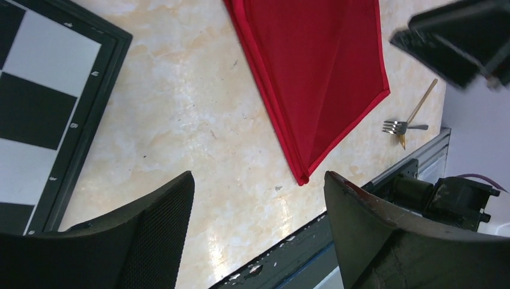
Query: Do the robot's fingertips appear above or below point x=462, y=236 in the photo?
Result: Above.
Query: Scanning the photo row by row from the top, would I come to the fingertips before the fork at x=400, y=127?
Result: No.
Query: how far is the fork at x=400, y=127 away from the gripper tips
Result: 16.4 in.
